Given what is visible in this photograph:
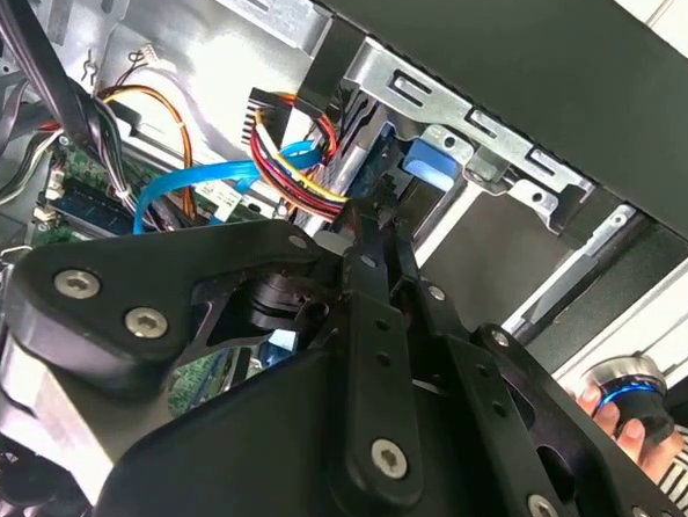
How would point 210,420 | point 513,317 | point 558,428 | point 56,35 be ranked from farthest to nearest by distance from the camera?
point 56,35
point 513,317
point 558,428
point 210,420

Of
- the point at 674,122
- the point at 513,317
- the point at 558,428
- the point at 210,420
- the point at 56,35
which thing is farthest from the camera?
the point at 56,35

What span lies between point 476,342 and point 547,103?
66mm

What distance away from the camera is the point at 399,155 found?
151mm

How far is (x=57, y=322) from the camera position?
63mm

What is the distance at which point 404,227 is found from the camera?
0.512ft

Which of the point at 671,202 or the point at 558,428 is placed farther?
the point at 671,202

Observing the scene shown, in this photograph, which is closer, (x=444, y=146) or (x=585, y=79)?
(x=585, y=79)

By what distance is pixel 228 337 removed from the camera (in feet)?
0.338

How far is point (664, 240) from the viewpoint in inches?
5.55

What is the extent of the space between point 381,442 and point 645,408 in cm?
40.3

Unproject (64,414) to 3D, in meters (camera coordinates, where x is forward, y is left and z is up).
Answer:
(0.064, 0.040, -0.022)

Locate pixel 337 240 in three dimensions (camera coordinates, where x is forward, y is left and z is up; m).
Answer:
(0.126, 0.002, 0.005)

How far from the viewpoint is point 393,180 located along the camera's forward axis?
155 millimetres

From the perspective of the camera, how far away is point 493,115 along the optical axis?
12.7 centimetres

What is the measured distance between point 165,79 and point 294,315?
0.235 metres

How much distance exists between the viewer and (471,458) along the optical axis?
76 mm

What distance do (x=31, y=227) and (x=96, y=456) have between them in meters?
0.336

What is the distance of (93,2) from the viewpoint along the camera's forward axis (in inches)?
8.30

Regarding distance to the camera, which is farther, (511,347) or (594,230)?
(594,230)

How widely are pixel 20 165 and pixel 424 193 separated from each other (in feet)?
0.951

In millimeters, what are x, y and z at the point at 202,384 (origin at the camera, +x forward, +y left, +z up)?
(385, 119, -106)

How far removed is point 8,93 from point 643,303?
446mm
